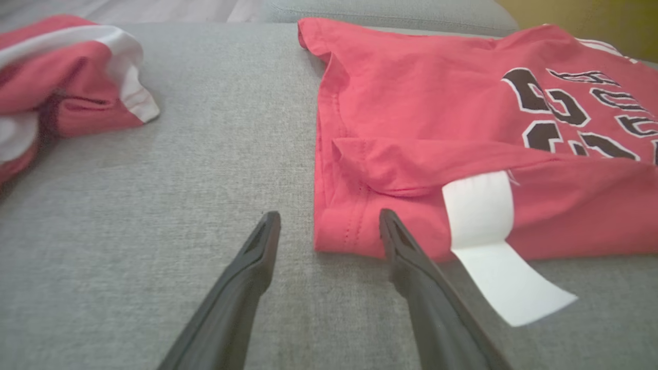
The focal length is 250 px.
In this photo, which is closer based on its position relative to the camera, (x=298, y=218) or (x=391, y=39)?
(x=298, y=218)

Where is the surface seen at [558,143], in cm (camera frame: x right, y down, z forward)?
(14.6, -3.4, 15.4)

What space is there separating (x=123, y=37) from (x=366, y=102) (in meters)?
0.153

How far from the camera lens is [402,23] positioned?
46.3cm

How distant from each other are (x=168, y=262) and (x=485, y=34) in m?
0.650

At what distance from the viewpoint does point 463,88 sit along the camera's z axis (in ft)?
0.589

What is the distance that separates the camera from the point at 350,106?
0.169 meters

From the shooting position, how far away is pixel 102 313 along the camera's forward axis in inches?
3.89

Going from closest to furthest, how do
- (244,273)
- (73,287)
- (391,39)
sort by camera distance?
(244,273) → (73,287) → (391,39)

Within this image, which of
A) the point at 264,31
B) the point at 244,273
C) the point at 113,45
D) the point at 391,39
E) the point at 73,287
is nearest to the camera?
the point at 244,273

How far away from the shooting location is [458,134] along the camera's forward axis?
0.509ft

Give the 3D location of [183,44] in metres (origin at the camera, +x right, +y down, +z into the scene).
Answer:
(-0.141, -0.147, 0.238)

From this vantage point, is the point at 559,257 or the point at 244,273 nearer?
the point at 244,273

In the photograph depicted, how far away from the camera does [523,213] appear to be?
0.106 m

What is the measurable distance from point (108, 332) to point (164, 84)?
174 millimetres

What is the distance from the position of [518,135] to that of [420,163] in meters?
0.089

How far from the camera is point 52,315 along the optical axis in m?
0.097

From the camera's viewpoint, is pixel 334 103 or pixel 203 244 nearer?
pixel 203 244

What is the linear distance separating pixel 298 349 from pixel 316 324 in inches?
0.45

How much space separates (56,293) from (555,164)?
0.220 meters

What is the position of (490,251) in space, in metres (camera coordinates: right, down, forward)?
(0.068, 0.023, 0.104)

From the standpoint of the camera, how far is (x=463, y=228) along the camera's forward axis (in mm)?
104

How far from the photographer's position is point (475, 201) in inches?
4.09
